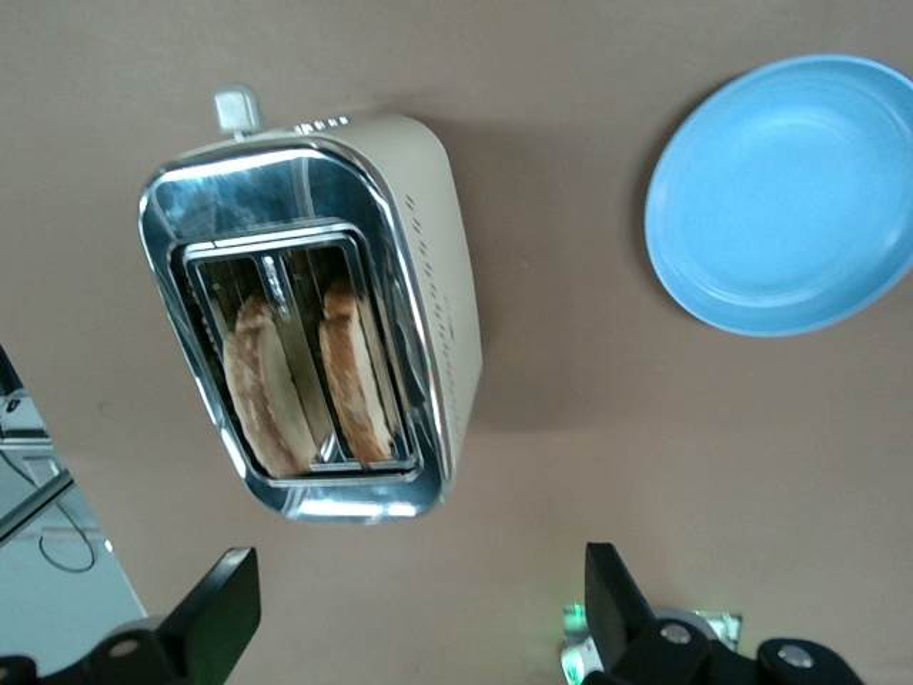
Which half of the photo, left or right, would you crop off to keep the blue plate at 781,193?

Left

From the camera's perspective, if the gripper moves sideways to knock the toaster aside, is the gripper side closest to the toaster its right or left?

Left

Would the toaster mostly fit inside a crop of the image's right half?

No

